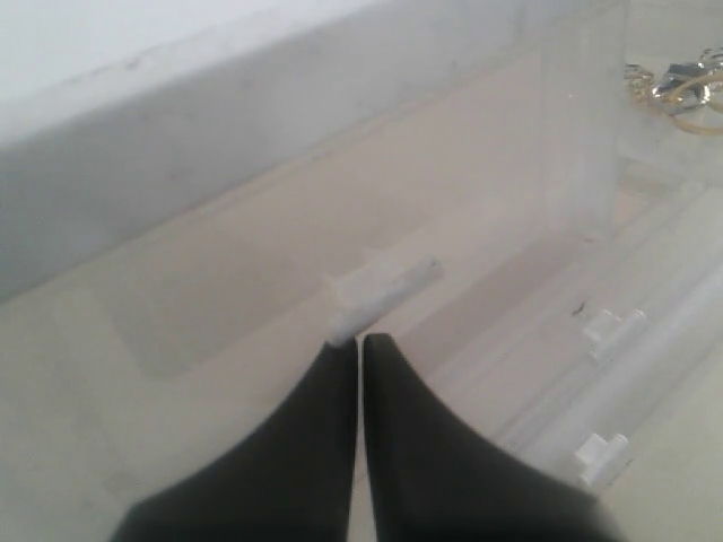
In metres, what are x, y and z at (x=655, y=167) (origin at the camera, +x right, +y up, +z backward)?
(0.248, 0.065, -0.469)

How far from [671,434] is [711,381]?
0.044 metres

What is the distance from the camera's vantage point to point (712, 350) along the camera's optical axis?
1.037 ft

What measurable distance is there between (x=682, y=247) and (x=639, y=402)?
145 millimetres

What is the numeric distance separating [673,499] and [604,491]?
2.9 centimetres

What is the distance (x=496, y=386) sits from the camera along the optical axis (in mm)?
301

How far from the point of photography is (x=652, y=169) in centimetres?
46.7

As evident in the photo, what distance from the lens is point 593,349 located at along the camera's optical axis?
31.7 centimetres

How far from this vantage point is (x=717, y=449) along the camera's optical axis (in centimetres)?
27.4

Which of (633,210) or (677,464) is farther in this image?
(633,210)

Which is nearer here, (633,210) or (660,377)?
(660,377)

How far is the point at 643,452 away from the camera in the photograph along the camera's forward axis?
280mm

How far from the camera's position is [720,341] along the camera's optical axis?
1.045 feet

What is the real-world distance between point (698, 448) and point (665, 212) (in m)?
0.200

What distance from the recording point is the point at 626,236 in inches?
15.88

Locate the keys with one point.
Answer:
(678, 85)

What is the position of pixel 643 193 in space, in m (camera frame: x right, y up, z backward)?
(0.224, 0.041, -0.443)
